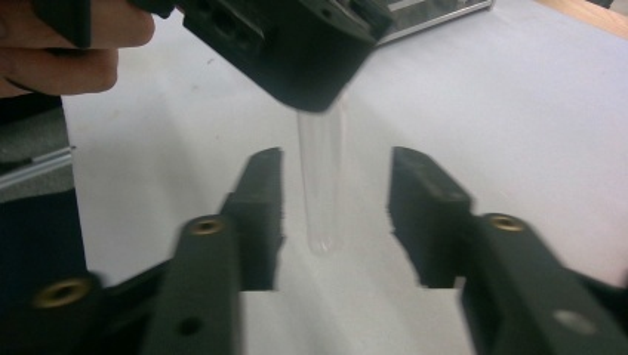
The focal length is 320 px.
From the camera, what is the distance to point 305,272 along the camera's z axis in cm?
17.9

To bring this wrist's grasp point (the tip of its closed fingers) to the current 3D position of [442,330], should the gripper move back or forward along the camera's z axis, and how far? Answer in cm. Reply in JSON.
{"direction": "forward", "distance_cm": 4.7}

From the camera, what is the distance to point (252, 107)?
0.871 feet

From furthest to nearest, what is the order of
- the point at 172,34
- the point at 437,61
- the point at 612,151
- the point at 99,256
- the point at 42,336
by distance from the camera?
the point at 172,34, the point at 437,61, the point at 612,151, the point at 99,256, the point at 42,336

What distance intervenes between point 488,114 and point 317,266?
0.18 m

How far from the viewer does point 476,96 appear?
0.880 ft

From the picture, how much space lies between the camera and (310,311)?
0.17 metres

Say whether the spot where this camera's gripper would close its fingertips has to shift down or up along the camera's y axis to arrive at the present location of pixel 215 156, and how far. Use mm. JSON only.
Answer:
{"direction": "up", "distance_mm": 22}

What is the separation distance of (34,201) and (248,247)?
280 mm

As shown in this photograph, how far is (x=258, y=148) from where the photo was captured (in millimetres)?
237

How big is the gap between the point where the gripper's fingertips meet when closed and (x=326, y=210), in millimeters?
92

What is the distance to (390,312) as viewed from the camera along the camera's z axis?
0.542 feet

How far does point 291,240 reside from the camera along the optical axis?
19.1 cm

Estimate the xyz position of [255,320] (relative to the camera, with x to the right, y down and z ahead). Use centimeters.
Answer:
(-3.0, 7.3, 16.4)

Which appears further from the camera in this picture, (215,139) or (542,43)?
(542,43)

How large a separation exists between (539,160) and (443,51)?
0.14m

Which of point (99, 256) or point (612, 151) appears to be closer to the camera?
point (99, 256)

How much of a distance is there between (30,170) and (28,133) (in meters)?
0.18

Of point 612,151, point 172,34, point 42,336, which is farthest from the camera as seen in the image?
point 172,34

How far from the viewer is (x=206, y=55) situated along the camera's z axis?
31.3cm

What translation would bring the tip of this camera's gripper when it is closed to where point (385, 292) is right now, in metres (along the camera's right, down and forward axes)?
(0.030, 0.055, 0.059)

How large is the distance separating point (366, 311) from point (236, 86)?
21.2 cm

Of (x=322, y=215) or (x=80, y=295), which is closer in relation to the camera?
(x=80, y=295)

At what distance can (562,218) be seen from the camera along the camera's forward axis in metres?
0.20

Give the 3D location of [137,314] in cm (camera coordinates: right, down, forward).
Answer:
(-3.5, 2.7, 6.4)

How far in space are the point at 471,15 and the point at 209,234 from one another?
392 millimetres

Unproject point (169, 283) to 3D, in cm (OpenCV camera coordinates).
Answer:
(-2.7, 2.0, 5.9)
